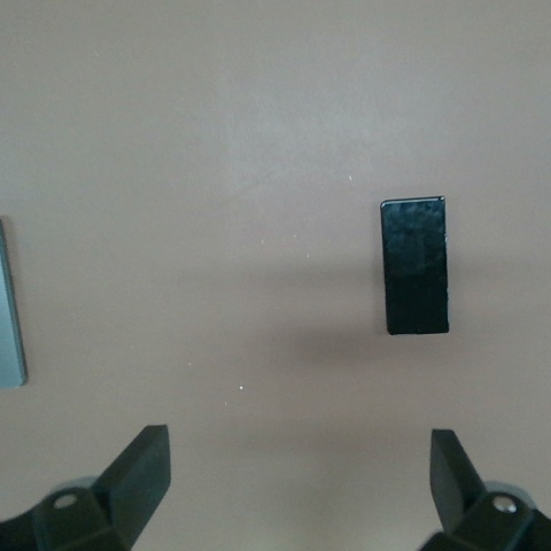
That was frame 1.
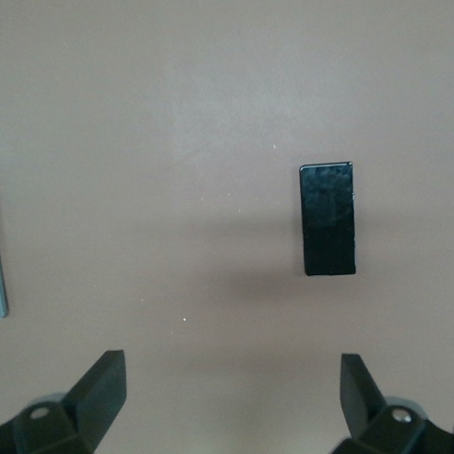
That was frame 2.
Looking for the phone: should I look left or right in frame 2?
Right
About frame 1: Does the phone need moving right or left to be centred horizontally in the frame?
Left
